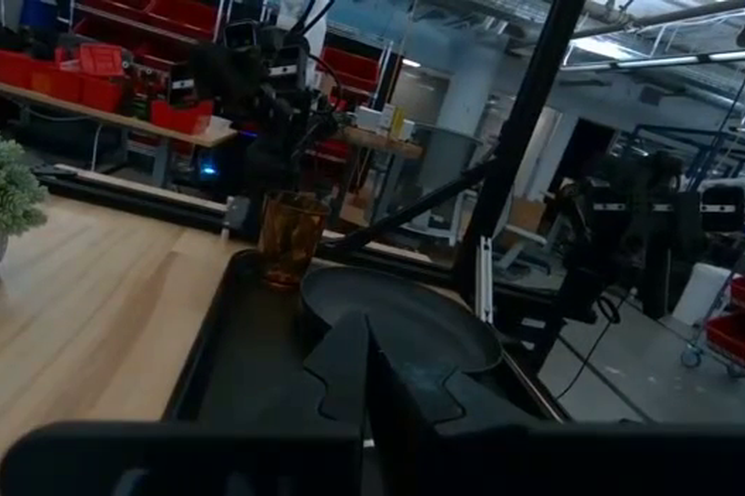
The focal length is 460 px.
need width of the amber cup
7.5 cm.

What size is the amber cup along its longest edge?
13.1 cm.

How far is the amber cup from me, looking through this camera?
58.5 cm.

